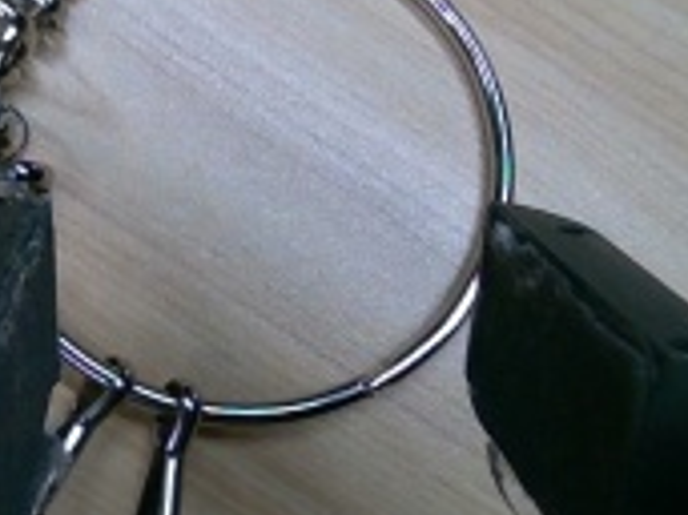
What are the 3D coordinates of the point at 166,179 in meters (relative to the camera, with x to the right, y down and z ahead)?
(-0.028, -0.012, 0.135)

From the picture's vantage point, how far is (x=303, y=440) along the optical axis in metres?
0.134

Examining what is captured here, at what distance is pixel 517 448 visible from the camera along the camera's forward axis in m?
0.093

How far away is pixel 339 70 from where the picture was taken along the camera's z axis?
0.485 ft

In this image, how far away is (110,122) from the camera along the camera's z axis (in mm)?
134

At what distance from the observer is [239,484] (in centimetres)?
12.9

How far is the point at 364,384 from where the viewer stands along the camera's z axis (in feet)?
0.445

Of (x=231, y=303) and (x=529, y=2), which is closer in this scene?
(x=231, y=303)

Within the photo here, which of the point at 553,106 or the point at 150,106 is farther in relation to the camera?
the point at 553,106

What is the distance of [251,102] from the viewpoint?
0.466 ft

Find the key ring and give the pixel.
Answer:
[291,158]

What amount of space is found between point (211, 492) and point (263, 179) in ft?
0.161

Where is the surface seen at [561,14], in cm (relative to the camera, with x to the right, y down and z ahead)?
(3.8, -4.3, 16.3)

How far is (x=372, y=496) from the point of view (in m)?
0.135

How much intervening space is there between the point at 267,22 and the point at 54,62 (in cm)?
3.6

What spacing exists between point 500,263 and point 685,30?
0.094 m
